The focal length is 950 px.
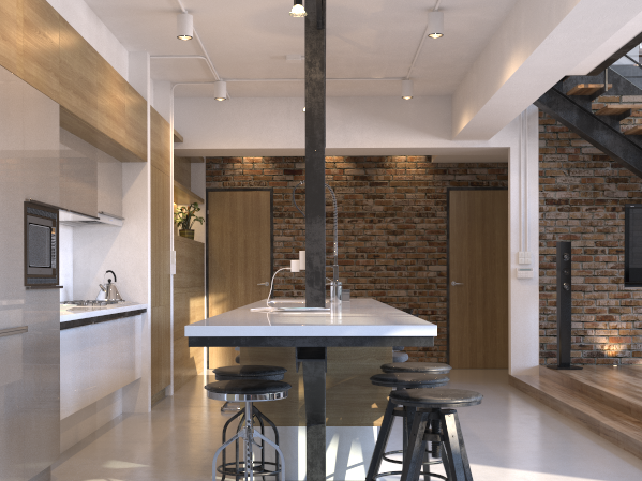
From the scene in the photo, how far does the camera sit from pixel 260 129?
31.1 ft

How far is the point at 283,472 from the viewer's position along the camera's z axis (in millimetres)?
3839

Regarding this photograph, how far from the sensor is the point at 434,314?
11.2m

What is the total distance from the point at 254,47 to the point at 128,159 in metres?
1.31

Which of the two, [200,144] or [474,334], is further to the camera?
[474,334]

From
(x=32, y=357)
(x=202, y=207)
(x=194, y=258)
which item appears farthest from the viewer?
(x=202, y=207)

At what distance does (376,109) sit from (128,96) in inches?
130

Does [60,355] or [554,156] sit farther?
[554,156]

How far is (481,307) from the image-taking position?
11.2 metres

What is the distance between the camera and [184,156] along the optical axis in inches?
417

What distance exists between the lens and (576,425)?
679 centimetres

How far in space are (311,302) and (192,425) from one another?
2445mm

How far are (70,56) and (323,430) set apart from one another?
2475mm

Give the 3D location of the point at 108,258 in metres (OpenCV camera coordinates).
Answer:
(-1.69, 0.15, 7.52)

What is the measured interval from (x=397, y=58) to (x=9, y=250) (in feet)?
14.6

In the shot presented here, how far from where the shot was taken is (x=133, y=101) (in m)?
7.02

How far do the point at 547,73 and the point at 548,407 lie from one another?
112 inches

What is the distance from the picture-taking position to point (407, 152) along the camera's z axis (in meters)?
9.86

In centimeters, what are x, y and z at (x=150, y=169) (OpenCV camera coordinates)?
(-138, -57, 768)

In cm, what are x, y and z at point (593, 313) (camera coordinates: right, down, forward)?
(268, 72, 939)

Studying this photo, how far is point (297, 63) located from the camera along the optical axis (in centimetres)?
803

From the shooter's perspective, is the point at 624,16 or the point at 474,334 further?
the point at 474,334

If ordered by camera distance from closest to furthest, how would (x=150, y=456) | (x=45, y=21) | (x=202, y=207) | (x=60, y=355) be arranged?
(x=45, y=21)
(x=60, y=355)
(x=150, y=456)
(x=202, y=207)
